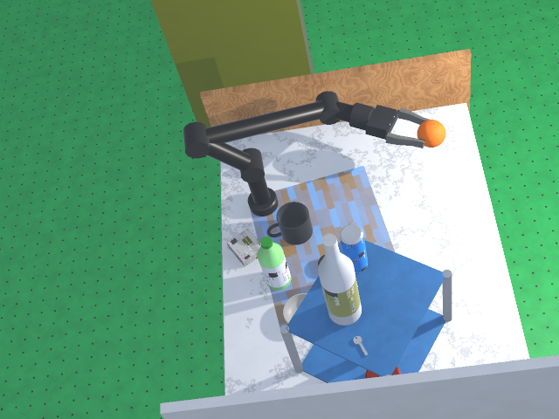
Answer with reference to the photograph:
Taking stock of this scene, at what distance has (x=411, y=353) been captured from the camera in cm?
207.2

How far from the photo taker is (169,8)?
2.97 metres

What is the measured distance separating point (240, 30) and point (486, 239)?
1.31 meters

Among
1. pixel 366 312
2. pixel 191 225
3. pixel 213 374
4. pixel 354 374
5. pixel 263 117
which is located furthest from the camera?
pixel 191 225

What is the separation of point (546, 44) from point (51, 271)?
88.82 inches

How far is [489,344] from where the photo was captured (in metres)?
2.06

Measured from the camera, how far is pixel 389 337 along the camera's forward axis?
1871mm

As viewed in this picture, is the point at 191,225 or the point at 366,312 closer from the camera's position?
the point at 366,312

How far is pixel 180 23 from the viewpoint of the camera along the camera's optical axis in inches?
119.28

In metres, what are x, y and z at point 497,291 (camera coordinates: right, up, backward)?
(0.550, -0.206, -2.136)

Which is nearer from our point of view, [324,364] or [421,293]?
[421,293]

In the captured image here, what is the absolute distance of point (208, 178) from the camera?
11.441ft

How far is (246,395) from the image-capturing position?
1536 millimetres

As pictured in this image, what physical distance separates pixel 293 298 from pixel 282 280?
55 millimetres

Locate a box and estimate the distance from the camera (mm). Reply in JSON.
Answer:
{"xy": [244, 247], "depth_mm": 2304}

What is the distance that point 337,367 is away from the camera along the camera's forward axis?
208.4 cm

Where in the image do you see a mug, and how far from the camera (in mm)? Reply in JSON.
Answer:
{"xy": [293, 223], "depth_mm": 2352}

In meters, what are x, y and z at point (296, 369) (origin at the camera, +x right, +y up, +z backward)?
(0.042, -0.395, -2.082)

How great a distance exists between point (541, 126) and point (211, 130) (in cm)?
171.4
